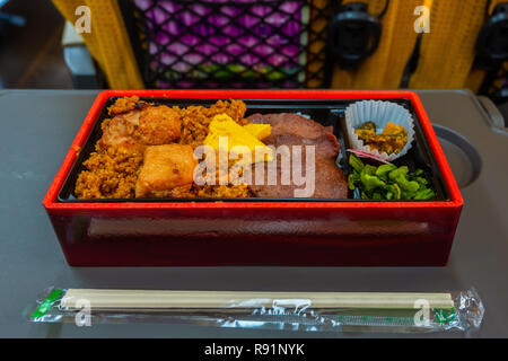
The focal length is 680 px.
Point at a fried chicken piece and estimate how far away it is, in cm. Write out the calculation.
Pixel: (141, 129)
Opposite edges: (101, 138), (180, 122)
Apparent size = sqrt((180 - 101)^2 + (138 - 122)^2) = 81 px
Physical size: about 4.8 cm
Distance from the camera = focal length * physical size / apparent size = 680 * 4.8 / 81 = 40.3 cm
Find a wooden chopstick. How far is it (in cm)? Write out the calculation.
Pixel: (247, 299)
Opposite edges: (64, 299), (450, 299)
Apparent size = 450 - 64 = 386 px
Physical size: about 20.0 cm
Distance from the camera = focal length * physical size / apparent size = 680 * 20.0 / 386 = 35.2 cm
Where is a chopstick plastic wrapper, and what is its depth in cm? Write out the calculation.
Pixel: (263, 308)
Opposite edges: (33, 308), (483, 311)
Apparent size = sqrt((483 - 33)^2 + (311 - 308)^2) = 450 px
Physical size: about 23.3 cm
Distance from the camera = focal length * physical size / apparent size = 680 * 23.3 / 450 = 35.2 cm
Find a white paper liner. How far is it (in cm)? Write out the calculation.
Pixel: (381, 122)
Opposite edges: (346, 115), (413, 132)
Apparent size = sqrt((413 - 346)^2 + (132 - 115)^2) = 69 px
Physical size: about 4.4 cm
Distance from the camera = focal length * physical size / apparent size = 680 * 4.4 / 69 = 43.4 cm
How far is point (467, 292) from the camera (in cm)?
35.6
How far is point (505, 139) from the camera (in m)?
0.441
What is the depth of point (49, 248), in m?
0.381
